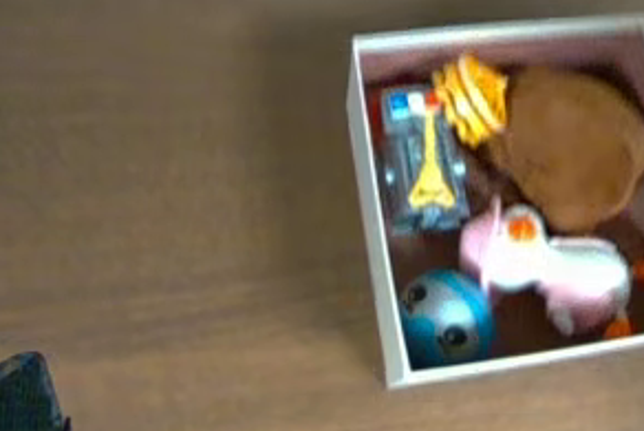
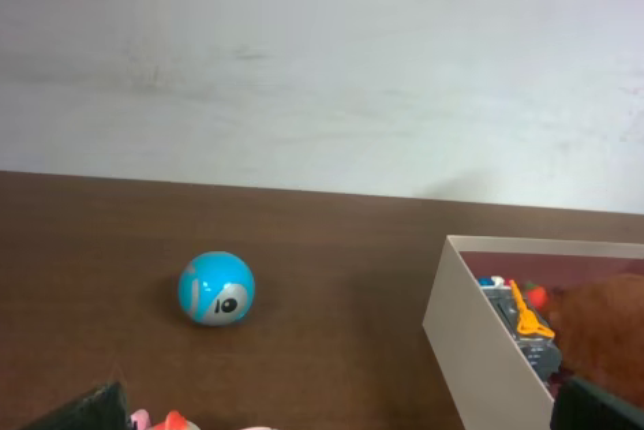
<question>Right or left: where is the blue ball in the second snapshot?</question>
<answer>Left.</answer>
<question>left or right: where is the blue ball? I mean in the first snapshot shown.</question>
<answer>Right.</answer>
